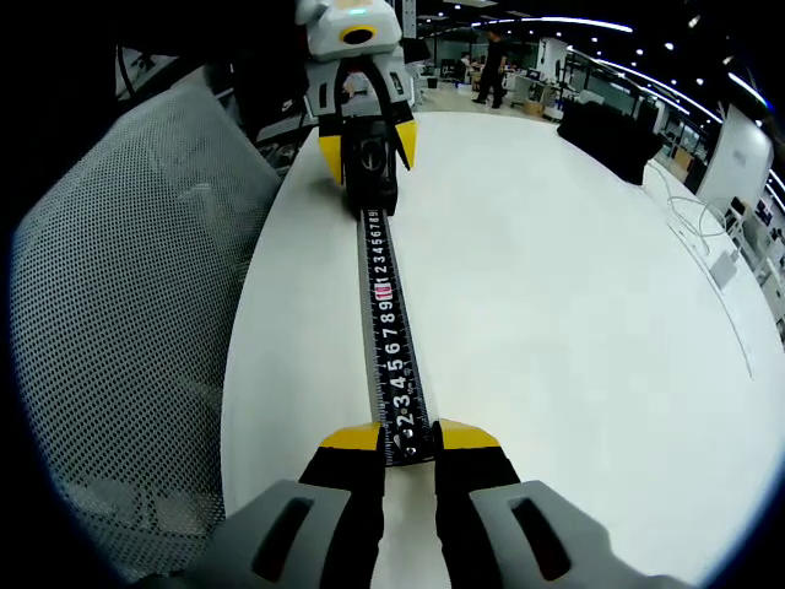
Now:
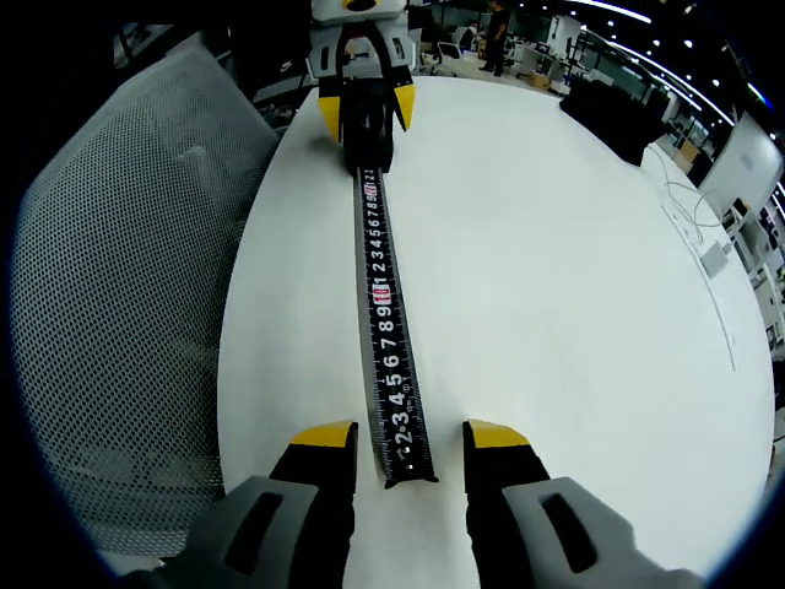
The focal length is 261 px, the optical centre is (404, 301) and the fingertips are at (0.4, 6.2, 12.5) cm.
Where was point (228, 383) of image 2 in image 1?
[234, 413]
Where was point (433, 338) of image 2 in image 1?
[441, 374]
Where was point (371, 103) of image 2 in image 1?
[372, 142]
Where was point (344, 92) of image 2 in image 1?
[344, 131]
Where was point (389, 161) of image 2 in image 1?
[394, 203]
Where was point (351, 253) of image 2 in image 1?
[356, 291]
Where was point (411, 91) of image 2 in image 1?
[413, 127]
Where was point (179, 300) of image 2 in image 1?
[182, 338]
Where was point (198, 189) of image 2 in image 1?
[199, 228]
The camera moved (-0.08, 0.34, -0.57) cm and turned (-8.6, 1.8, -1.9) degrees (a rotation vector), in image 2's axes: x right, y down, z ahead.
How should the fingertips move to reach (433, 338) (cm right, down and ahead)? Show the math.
In image 1: (441, 374)
Lens distortion: small
With the camera's turn undone = (441, 374) rotated by (8.6, -1.8, 1.9) degrees = (430, 334)
Parallax in y = 334 - 338 = -4 px, too small to triangulate
Estimated depth ~ 15.4 cm
Right of the camera = (x - centre x) * depth / focal length = (433 - 404) * 15.4 / 261 = 1.7 cm
Down from the camera = (y - centre y) * depth / focal length = (338 - 301) * 15.4 / 261 = 2.2 cm
From the fingertips = (right, down, depth) - fingertips = (1.7, 2.2, 15.4) - (0.4, 6.2, 12.5) = (1.3, -4.0, 2.9) cm
Between the fingers? no
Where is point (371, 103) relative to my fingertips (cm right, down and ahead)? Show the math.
In image 1: (372, 142)
Lens distortion: too large to triangulate
Estimated depth ~ 17.4 cm
Right of the camera ~ -2.8 cm
Down from the camera ~ -16.9 cm
From the fingertips = (right, down, depth) - fingertips = (-2.8, -16.9, 17.4) - (0.4, 6.2, 12.5) = (-3.2, -23.1, 4.9) cm
Between the fingers? no
